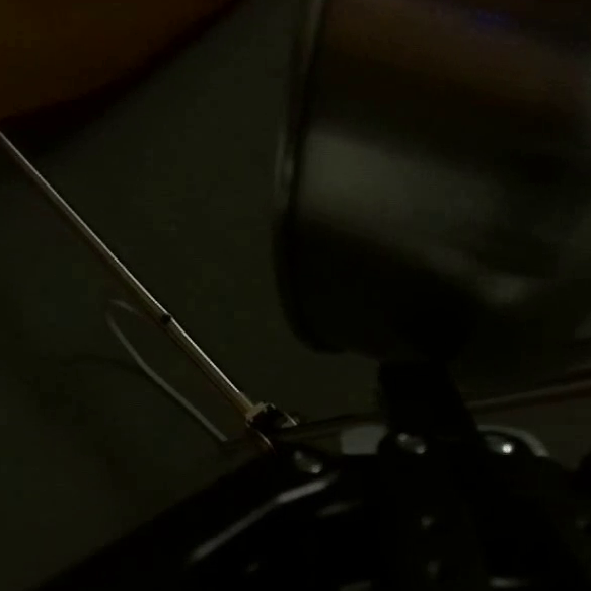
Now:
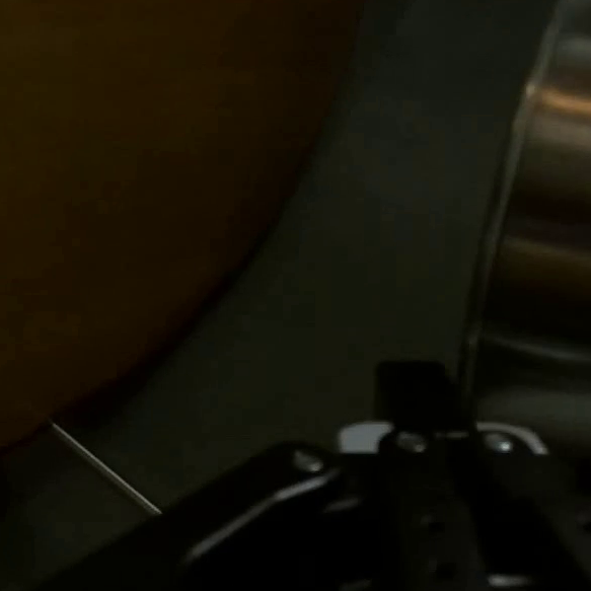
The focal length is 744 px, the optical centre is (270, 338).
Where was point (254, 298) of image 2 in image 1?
[230, 50]
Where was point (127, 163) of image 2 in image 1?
out of view
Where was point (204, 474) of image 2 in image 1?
[146, 218]
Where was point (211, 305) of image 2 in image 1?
[183, 47]
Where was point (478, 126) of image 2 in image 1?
out of view
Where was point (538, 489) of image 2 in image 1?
on the gripper
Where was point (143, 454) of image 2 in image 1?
[88, 186]
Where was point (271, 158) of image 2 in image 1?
out of view
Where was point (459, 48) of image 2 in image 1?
out of view
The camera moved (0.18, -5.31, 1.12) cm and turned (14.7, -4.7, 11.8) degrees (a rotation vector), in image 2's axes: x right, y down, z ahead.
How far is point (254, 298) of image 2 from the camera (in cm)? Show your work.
Match in image 1: (230, 50)
Lens distortion: small
Without the rotation = (230, 50) rotated by (-14.7, 4.7, -11.8) degrees = (256, 260)
Parallax in y = 260 - 298 = -38 px
Pixels from centre = 260 - 338 = -78 px
Depth = (focal length × move down - pixels from centre × move ahead) / parallax = (744 × (-5.31) - (-78) × 1.12) / (-38) = (-3950.64 - (-87.36)) / (-38) = -3863.28 / (-38) = 101.7 cm
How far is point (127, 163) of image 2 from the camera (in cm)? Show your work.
Match in image 1: out of view, so can't triangulate
Estimated depth ≈ 82.0 cm
